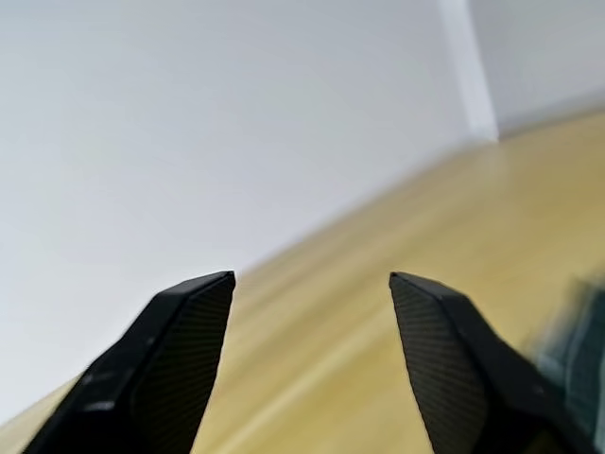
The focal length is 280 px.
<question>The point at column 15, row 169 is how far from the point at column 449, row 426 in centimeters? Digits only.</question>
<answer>66.0</answer>
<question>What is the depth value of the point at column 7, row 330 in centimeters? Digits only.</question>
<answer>47.7</answer>
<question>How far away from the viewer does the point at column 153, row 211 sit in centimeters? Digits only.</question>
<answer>52.8</answer>
